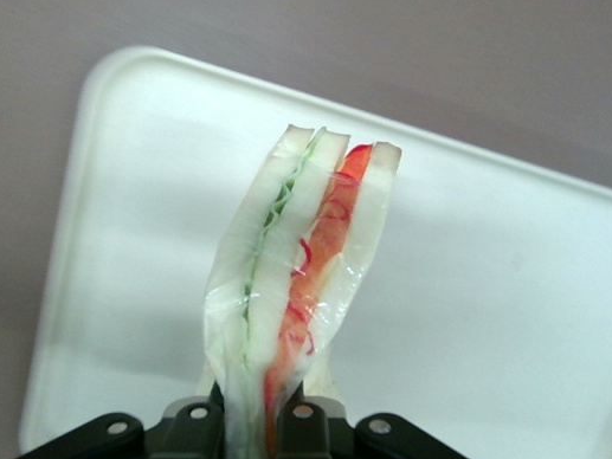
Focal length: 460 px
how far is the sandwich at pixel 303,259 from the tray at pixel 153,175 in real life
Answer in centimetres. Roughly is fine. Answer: Estimated: 15 centimetres.
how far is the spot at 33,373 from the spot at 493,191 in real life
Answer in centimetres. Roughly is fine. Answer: Estimated: 29 centimetres.
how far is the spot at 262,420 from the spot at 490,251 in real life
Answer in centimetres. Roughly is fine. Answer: Estimated: 20 centimetres.
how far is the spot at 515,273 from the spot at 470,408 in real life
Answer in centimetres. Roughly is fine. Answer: Estimated: 9 centimetres.
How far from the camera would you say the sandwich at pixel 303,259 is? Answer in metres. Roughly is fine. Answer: The depth is 0.13 metres.
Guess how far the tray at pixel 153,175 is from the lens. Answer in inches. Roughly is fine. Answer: 10 inches from the camera.
